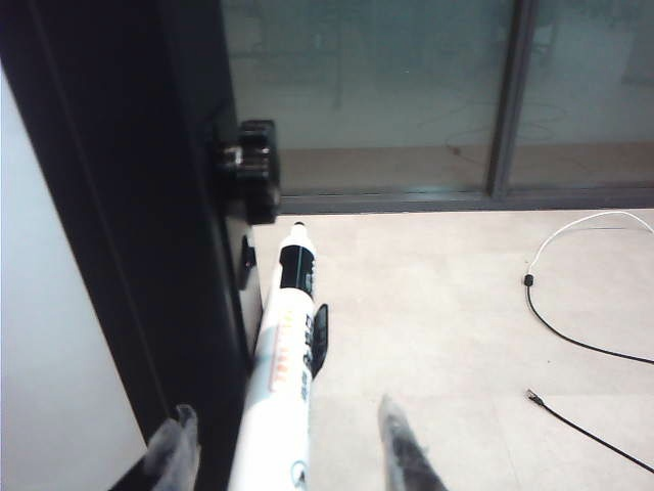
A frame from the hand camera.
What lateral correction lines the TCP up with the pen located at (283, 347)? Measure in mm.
4 left
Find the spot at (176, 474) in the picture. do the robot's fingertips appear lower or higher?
higher
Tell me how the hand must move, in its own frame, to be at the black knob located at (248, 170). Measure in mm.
8 left, 46 up, 24 forward
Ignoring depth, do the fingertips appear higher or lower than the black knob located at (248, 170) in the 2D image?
lower
